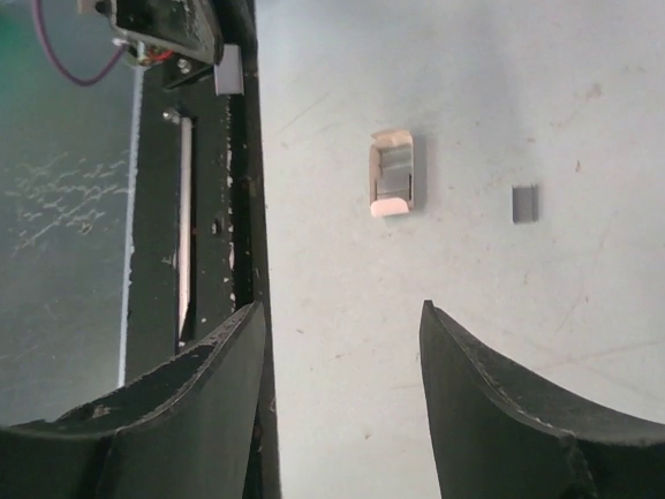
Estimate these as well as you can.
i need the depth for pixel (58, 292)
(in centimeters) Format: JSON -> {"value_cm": 52.5}
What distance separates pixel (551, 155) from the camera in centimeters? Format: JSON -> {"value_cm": 33.3}
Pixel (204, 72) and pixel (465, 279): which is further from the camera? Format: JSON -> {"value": "pixel (204, 72)"}
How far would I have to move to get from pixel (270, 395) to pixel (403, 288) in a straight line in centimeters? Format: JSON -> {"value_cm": 13.5}
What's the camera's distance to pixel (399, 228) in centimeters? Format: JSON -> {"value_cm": 36.9}
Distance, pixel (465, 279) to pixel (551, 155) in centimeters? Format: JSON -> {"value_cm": 10.3}
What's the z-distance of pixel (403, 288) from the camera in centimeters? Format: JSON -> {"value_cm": 35.3}
